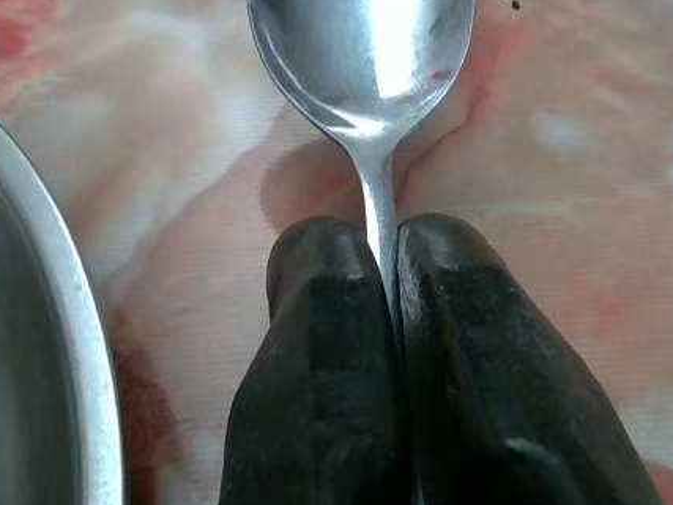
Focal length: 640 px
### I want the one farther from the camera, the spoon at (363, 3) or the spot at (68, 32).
The spot at (68, 32).

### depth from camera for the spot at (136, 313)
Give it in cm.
11.7 cm.

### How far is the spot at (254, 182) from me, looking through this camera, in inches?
5.4 in.

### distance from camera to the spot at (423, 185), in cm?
14.1 cm.

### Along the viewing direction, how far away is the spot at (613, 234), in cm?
14.0 cm.

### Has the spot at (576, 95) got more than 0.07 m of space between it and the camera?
Yes.

